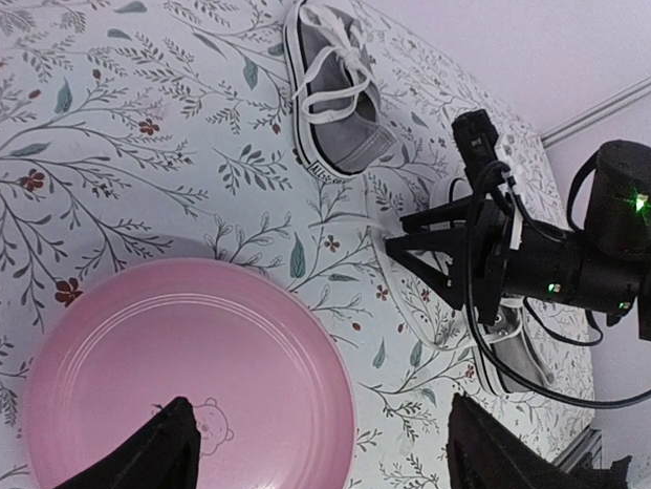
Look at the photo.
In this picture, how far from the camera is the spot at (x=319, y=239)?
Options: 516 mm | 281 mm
281 mm

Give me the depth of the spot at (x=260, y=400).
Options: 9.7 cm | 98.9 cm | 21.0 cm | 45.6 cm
21.0 cm

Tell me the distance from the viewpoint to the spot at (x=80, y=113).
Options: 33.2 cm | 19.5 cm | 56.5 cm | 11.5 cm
19.5 cm

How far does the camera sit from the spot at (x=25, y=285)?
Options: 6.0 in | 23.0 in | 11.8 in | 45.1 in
6.0 in

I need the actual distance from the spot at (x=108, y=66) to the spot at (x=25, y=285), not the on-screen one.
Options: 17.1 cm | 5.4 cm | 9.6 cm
17.1 cm

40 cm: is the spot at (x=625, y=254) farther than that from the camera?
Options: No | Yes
No

